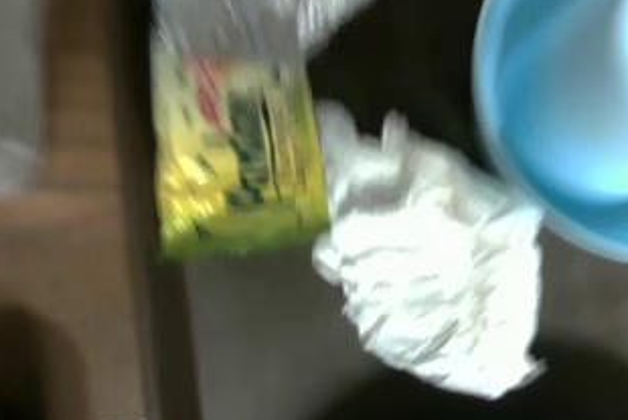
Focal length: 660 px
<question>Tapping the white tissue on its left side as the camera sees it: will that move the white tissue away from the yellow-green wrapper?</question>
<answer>yes</answer>
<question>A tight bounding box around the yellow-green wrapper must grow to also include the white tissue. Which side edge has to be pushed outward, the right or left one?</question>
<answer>right</answer>
